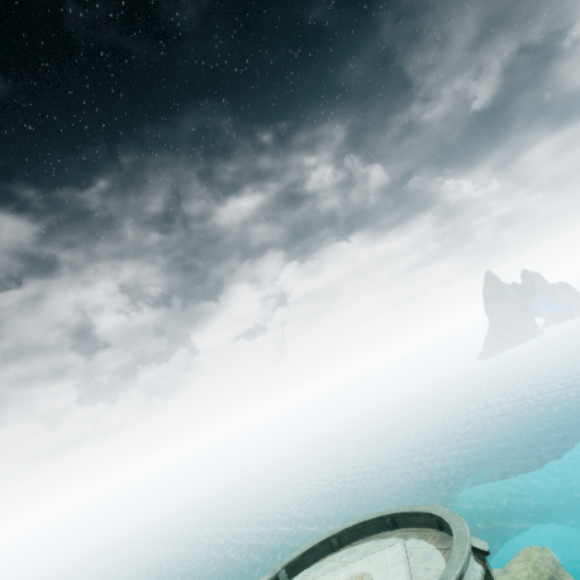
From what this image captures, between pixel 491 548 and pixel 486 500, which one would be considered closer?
pixel 491 548

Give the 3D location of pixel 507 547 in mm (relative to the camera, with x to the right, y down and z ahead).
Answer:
(20670, 24362, 38625)

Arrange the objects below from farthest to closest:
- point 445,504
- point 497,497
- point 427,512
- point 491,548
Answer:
1. point 445,504
2. point 497,497
3. point 491,548
4. point 427,512

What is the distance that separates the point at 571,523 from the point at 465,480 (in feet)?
94.9

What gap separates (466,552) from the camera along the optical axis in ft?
54.3

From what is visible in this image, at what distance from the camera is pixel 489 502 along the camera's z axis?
52.3m

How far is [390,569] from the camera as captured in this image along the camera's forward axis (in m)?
19.8

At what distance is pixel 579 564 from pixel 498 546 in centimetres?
1317

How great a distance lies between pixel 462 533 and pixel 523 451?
72.3m

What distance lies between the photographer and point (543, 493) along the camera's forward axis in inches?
1788

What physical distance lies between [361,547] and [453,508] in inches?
1681

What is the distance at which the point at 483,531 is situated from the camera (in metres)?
49.4

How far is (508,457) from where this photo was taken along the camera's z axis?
255 ft

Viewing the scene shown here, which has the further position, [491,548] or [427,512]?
[491,548]

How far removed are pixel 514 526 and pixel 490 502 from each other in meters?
6.82

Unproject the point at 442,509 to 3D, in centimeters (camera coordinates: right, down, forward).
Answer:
(808, 1152, 2145)

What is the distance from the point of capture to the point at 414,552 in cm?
2045

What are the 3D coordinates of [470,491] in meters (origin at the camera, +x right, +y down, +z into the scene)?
(24.77, 27.50, 55.48)

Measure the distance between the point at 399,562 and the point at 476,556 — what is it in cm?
412

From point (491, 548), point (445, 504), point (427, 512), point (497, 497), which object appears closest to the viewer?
point (427, 512)

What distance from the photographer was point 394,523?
2418 cm

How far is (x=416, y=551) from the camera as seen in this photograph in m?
20.5
